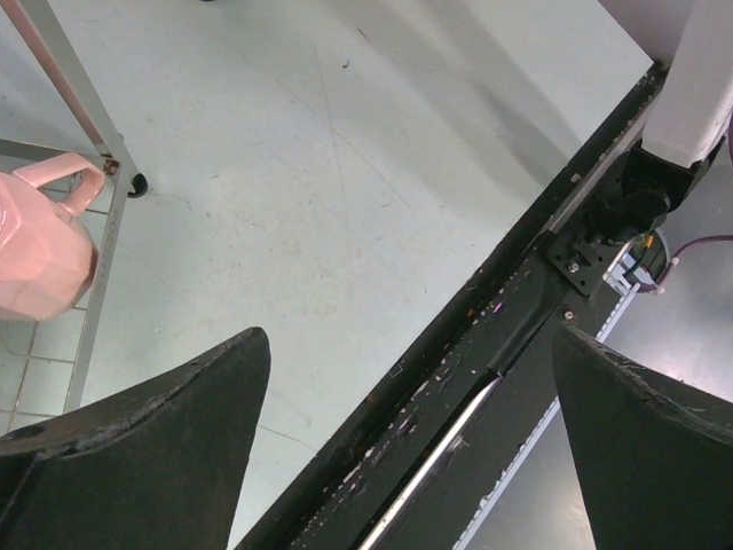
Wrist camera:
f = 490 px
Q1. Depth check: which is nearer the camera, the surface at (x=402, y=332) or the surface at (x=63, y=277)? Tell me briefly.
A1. The nearer one is the surface at (x=63, y=277).

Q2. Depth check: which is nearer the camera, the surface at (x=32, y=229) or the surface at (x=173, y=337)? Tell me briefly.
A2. The nearer one is the surface at (x=32, y=229).

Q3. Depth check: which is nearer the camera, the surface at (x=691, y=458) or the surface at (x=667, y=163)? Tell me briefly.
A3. The nearer one is the surface at (x=691, y=458).

